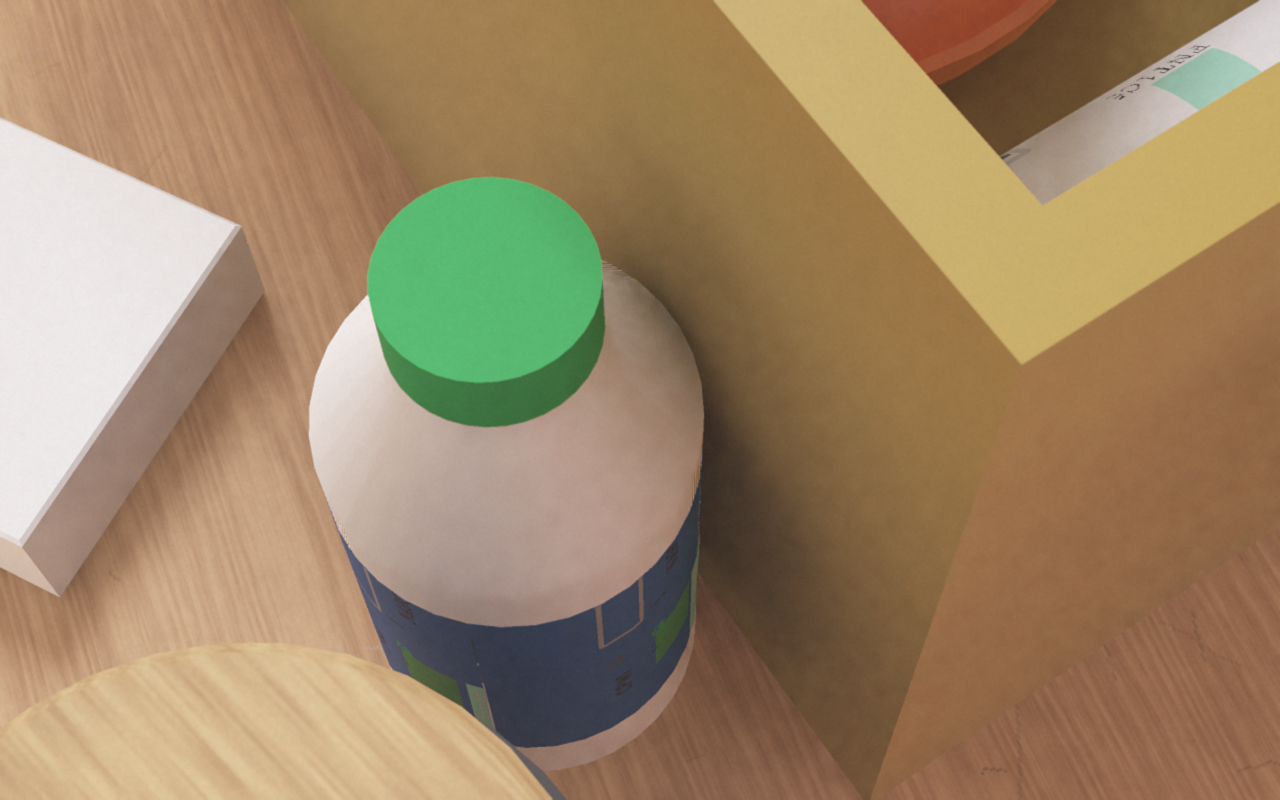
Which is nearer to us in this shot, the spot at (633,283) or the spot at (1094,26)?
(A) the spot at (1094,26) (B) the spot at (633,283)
B
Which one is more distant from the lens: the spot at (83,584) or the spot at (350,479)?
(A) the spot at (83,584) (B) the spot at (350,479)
A
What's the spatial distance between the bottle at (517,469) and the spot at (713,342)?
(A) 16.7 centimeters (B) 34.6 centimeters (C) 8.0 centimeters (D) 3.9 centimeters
D
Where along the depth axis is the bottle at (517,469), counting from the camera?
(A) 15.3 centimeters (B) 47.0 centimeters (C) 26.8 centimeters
C
